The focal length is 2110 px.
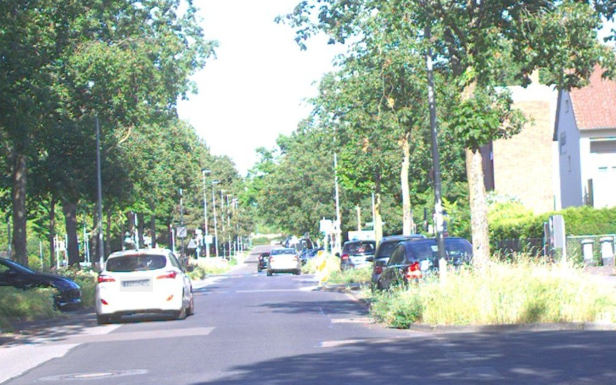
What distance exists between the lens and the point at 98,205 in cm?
7672

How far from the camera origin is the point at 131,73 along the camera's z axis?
178 feet

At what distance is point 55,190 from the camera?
7333 cm

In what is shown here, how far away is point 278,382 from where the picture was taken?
21.3m

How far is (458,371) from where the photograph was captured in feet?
73.2

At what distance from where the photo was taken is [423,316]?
3424cm

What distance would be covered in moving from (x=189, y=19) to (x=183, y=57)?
10.9m

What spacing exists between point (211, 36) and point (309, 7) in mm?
30325

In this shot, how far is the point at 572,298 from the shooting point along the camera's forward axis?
31.2 meters

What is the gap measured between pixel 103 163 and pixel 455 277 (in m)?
38.2

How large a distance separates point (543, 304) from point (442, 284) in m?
5.26

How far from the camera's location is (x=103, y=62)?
53306mm

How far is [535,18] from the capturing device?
114ft

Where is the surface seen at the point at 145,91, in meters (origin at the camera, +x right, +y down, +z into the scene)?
(-4.41, -2.74, 57.43)

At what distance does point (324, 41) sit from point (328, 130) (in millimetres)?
38307

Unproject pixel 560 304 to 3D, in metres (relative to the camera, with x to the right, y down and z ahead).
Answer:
(3.74, 1.65, 31.28)

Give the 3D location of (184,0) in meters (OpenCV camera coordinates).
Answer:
(-3.40, -5.24, 58.48)
